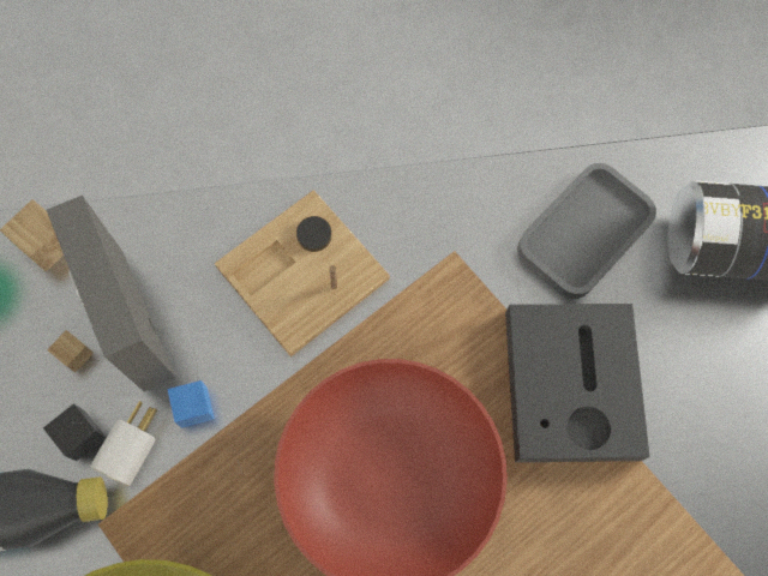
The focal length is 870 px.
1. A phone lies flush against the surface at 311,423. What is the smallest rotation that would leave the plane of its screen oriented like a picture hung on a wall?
38°
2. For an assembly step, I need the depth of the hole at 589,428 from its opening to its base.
1.0 centimetres
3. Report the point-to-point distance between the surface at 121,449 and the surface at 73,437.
3.7 centimetres
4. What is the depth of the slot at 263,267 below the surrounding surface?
0.5 centimetres
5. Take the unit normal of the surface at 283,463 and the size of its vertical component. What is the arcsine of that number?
28°
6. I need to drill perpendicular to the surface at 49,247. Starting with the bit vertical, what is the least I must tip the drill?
89°
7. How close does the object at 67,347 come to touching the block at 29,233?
6.2 centimetres
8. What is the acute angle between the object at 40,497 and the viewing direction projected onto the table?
79°
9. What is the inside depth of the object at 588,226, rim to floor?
0.9 centimetres
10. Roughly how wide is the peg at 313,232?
2.9 centimetres
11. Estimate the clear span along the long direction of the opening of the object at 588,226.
10.1 centimetres
